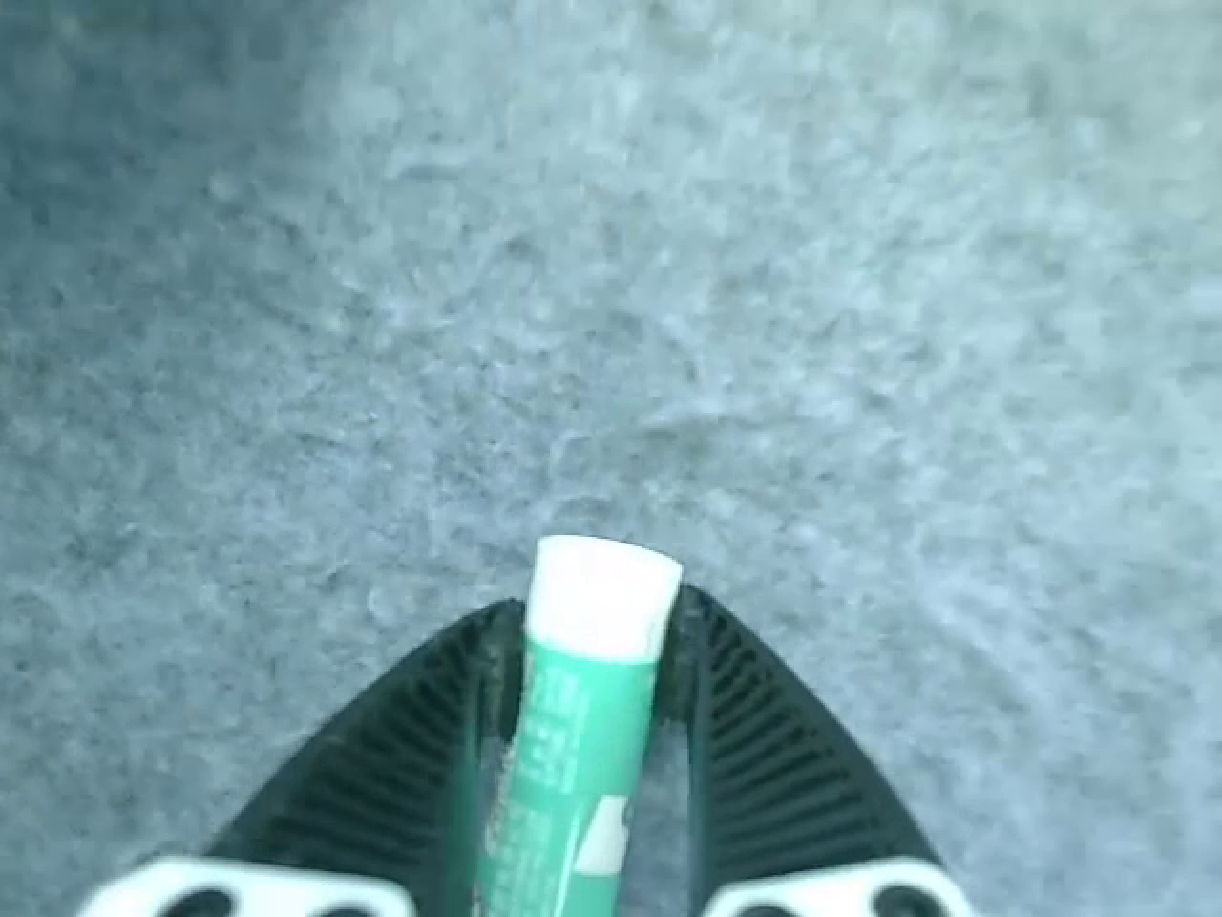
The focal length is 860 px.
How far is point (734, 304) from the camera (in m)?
0.130
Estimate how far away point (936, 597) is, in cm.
13.3
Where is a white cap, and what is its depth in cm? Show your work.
Position in the image: (604, 600)
Edge pixels: (532, 582), (669, 616)
Apparent span = √((669 − 532)² + (616 − 582)²) = 141 px
Physical span ≈ 2.0 cm
Distance from the camera = focal length × physical span ÷ apparent span = 860 × 2.0 ÷ 141 = 12.2 cm
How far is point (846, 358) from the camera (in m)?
0.130
